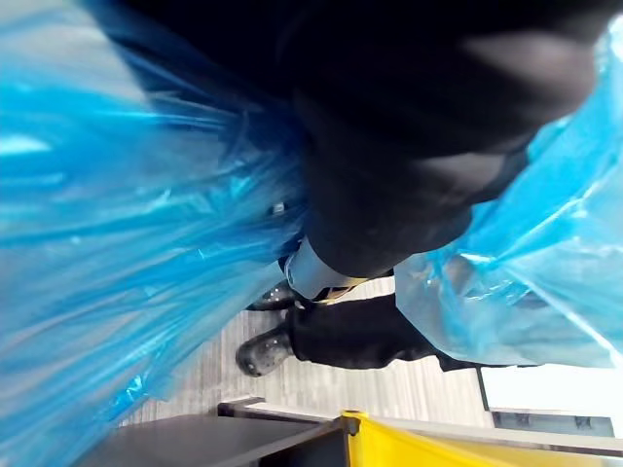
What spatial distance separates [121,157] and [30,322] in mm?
63

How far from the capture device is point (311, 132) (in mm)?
73

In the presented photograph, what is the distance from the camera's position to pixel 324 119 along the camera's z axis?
0.212 ft

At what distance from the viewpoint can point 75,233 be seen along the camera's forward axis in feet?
0.292

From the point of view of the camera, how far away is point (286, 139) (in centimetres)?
10.3

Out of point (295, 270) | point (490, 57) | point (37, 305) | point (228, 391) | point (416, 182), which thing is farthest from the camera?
point (228, 391)

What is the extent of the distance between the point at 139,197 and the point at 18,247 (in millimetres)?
35

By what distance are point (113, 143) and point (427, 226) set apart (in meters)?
0.092

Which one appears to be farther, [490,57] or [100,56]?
[100,56]

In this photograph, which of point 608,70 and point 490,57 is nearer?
point 490,57

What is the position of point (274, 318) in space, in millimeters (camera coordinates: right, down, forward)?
(-126, 216, 839)

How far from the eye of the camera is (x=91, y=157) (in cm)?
8.2

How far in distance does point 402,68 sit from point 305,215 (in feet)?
0.226

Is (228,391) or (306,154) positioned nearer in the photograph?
(306,154)

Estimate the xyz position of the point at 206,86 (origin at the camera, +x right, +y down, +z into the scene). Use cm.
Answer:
(-3.3, -4.7, 8.8)

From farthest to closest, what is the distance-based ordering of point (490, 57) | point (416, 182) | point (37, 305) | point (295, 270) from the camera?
point (295, 270) > point (37, 305) > point (416, 182) > point (490, 57)

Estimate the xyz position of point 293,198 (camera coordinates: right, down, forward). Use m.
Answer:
(-0.010, -0.018, 0.117)

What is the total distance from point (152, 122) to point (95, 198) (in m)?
0.028

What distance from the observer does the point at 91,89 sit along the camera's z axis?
3.00 inches

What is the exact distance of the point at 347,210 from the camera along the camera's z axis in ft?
0.273

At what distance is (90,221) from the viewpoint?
9.0 centimetres

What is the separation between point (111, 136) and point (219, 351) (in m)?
0.723

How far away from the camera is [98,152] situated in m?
0.083
